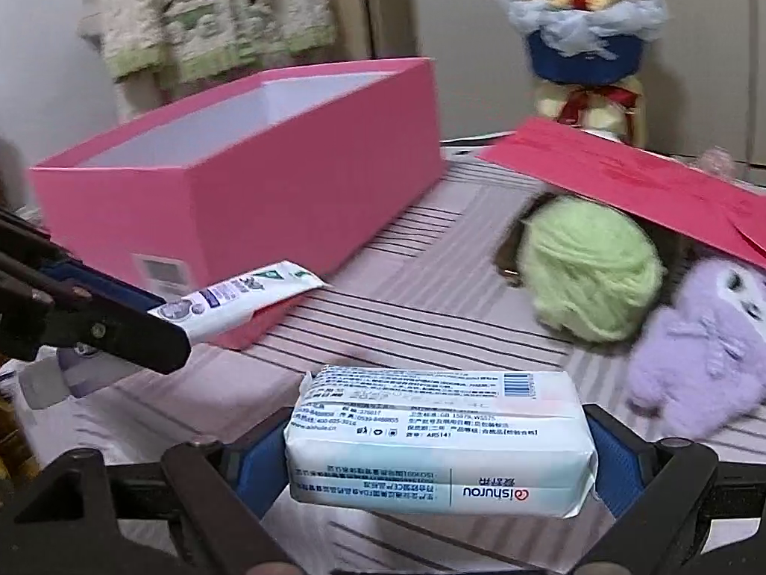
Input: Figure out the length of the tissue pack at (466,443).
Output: 7.1 centimeters.
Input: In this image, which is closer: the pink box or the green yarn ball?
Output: The green yarn ball.
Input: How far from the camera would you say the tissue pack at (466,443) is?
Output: 12.1 centimeters.
